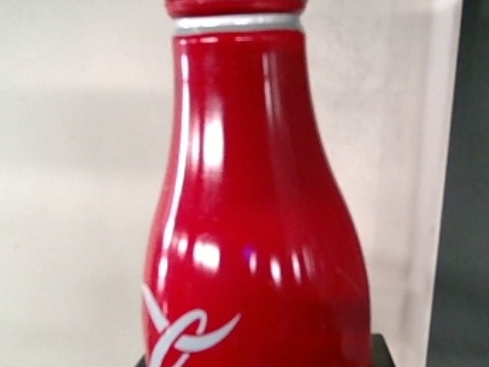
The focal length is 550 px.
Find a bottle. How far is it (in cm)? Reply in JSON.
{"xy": [258, 309], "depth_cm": 10.1}
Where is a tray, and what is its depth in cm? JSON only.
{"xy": [6, 29], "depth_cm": 23.2}
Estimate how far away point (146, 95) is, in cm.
22.5
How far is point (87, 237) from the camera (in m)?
0.245
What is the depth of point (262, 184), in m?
0.102
